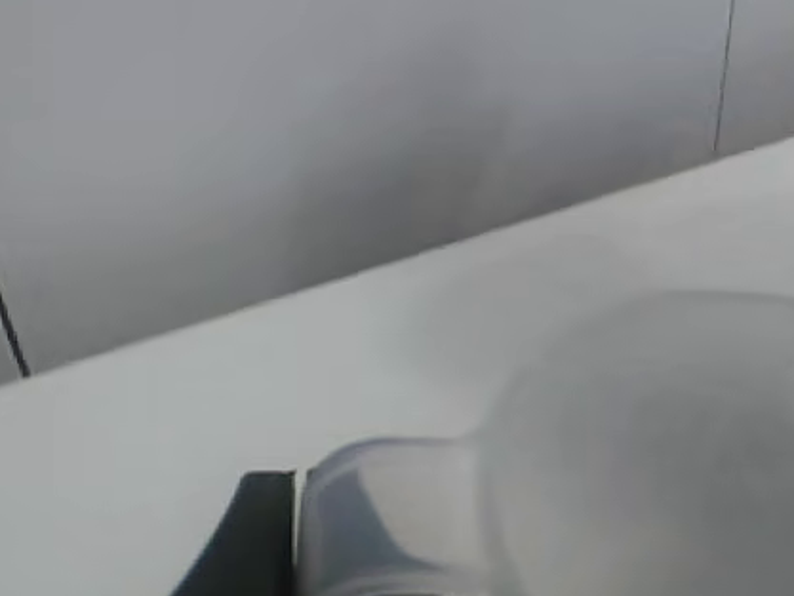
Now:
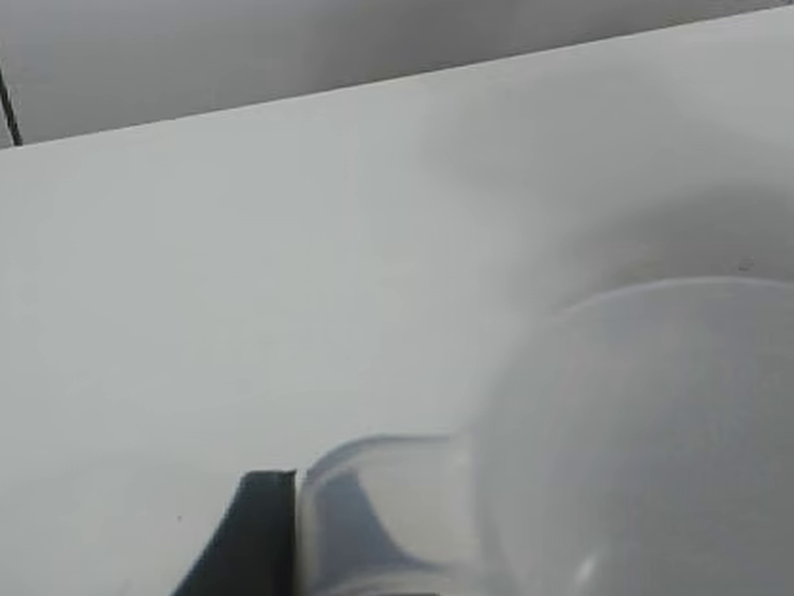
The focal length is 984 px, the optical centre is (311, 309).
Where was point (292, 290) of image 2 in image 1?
hidden
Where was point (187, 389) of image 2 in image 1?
out of view
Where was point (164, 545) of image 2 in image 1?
out of view
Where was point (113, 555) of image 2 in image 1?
out of view
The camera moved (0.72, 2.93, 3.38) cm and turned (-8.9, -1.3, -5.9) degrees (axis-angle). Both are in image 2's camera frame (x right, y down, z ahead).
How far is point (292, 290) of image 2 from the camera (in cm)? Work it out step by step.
Match in image 1: hidden, so can't triangulate
Depth: about 28.8 cm
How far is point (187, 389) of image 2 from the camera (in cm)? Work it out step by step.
Match in image 1: out of view, so can't triangulate
Depth: about 26.1 cm
